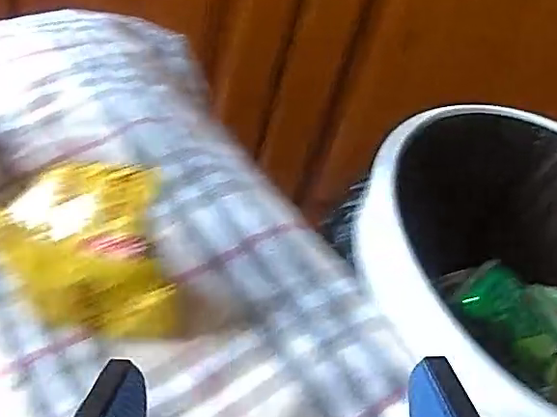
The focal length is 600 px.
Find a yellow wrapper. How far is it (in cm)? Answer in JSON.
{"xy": [71, 239], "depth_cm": 17.1}
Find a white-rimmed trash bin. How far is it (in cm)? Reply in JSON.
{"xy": [469, 187], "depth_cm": 34.0}
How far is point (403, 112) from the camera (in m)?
0.682
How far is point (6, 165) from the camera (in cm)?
23.3
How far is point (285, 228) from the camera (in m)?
0.231
